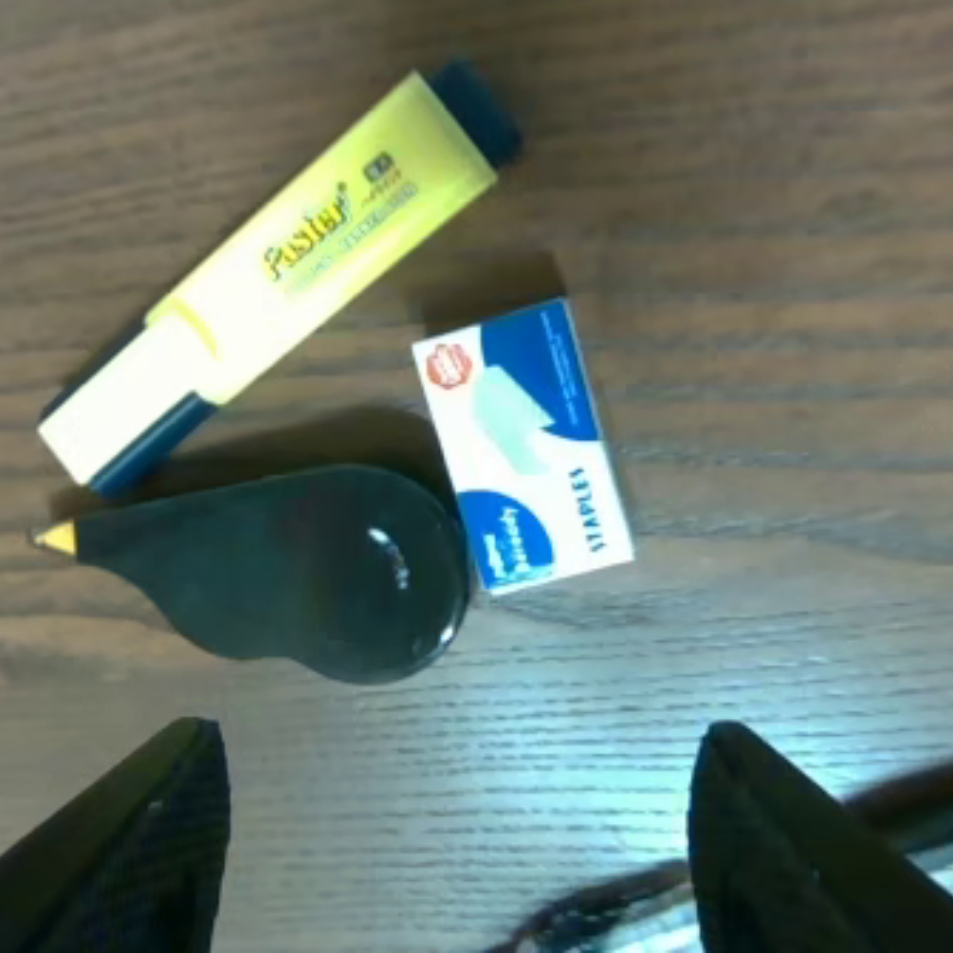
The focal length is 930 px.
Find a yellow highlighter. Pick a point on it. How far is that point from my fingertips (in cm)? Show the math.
Where the fingertips would meet: at (442, 769), depth: about 9.5 cm
Yellow highlighter: at (408, 166), depth: about 17.5 cm
Ahead = object depth - fingertip depth = 17.5 - 9.5 = 8.0 cm
Right of the fingertips: about -0.7 cm
Down from the fingertips: about -8.6 cm
Distance = sqrt(ahead^2 + right^2 + down^2) = sqrt(8.0^2 + (-0.7)^2 + (-8.6)^2) = 11.8 cm
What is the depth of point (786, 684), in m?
0.191
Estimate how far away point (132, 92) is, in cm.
19.7
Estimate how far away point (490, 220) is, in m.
0.188
